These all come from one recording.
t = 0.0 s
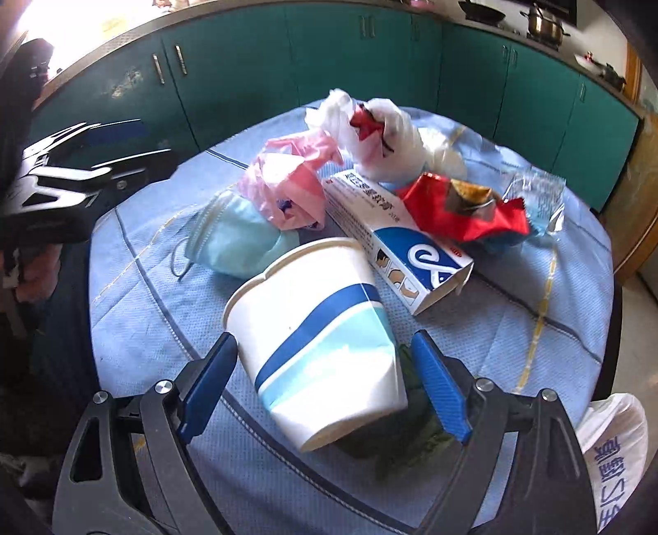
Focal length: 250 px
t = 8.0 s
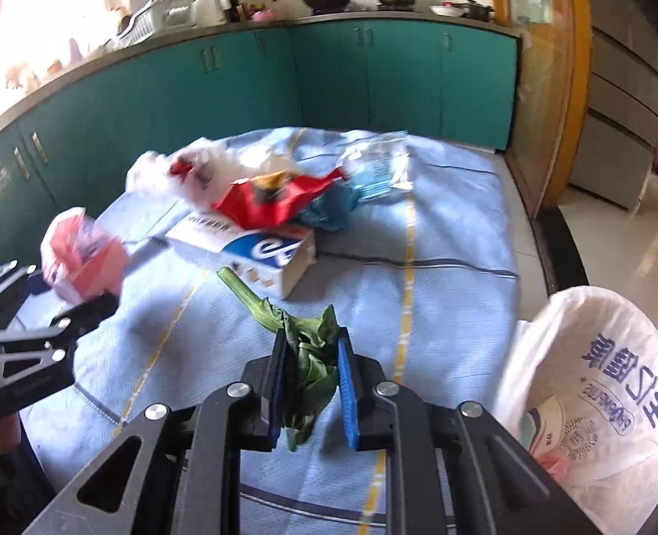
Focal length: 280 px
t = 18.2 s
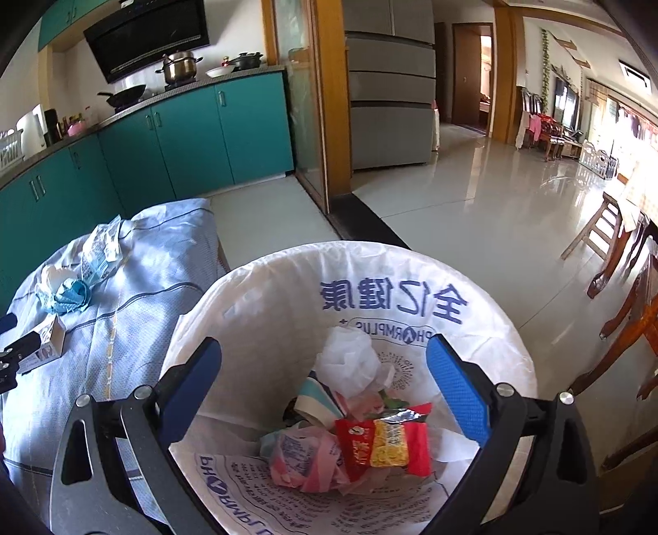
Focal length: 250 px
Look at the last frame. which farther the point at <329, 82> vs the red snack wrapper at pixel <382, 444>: The point at <329, 82>.
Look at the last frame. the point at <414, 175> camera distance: 166.5 cm.
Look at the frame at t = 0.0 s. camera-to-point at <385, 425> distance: 11.4 cm.
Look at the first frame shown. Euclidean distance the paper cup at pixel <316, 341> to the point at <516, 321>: 14.3 cm.
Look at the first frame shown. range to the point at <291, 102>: 70.7 cm.
